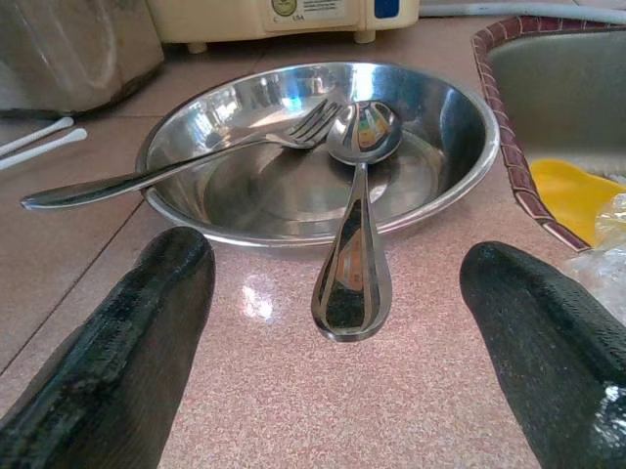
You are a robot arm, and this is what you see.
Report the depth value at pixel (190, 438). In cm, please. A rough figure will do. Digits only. 12
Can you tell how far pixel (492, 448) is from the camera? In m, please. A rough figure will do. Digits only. 0.11
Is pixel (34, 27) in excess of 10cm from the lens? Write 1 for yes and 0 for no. 1
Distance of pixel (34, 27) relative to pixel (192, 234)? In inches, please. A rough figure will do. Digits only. 10
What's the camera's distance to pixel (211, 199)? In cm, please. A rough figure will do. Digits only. 20
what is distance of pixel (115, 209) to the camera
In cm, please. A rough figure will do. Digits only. 21
